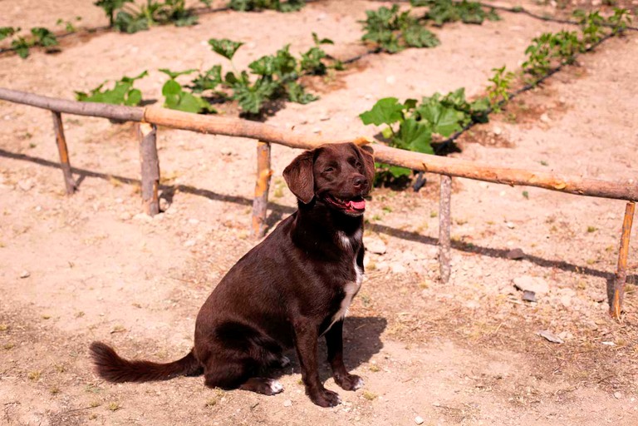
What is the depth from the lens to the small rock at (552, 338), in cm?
555.9
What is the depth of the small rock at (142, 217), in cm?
748.0
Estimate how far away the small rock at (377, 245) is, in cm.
674.8
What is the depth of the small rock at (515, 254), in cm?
654.3
